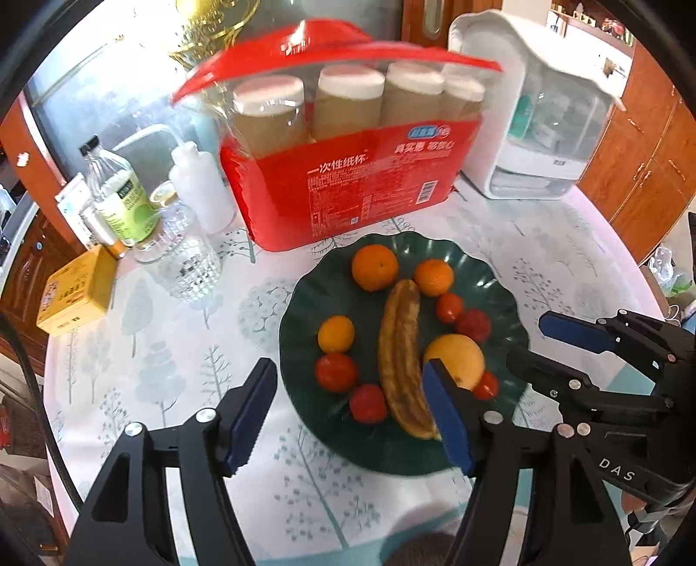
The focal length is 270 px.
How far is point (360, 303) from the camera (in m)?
0.265
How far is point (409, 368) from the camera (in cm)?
20.0
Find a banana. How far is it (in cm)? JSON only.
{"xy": [399, 368], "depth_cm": 19.9}
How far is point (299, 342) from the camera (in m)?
0.233
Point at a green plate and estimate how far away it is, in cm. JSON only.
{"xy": [327, 291], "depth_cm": 26.3}
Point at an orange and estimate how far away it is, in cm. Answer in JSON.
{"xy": [375, 264], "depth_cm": 25.1}
